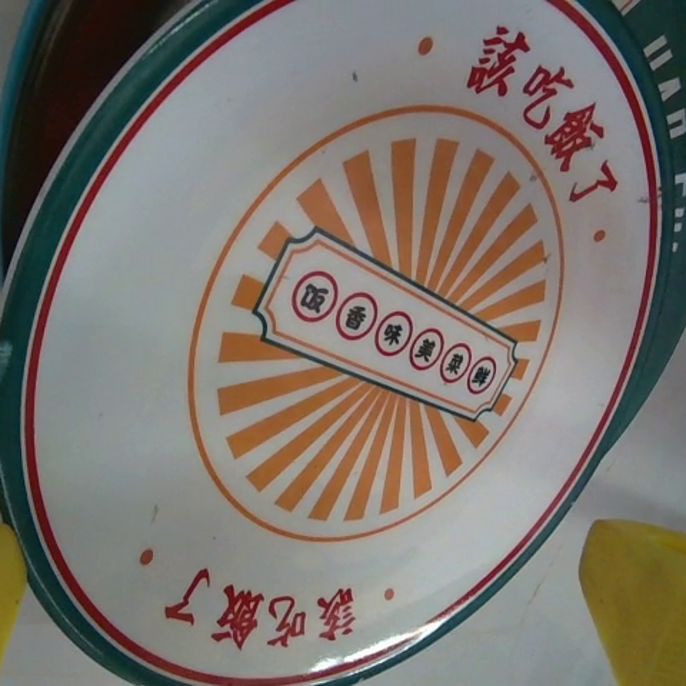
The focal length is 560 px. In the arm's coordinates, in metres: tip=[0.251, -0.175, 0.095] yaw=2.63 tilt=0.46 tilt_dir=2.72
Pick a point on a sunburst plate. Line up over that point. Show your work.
Sunburst plate: pixel (362, 329)
Spot straight below the gripper: (229, 448)
Offset right in the picture: about 0.035 m
Offset up in the picture: about 0.020 m
Picture right, in the arm's axes = (cos(yaw), sin(yaw)) = (cos(2.63), sin(2.63)) = (-0.872, 0.490)
Picture up, in the arm's axes = (-sin(yaw), cos(yaw)) = (-0.490, -0.872)
Move = offset right * picture right + offset up * picture up = 0.035 * (-0.872, 0.490) + 0.020 * (-0.490, -0.872) = (-0.040, 0.000) m
Goal = tip + move = (0.251, -0.175) + (-0.040, 0.000) = (0.211, -0.175) m
Length of the move = sqrt((-0.040)^2 + 0.000^2) = 0.040 m
Already lined up (within 0.02 m)? 0.040 >= 0.02, so no
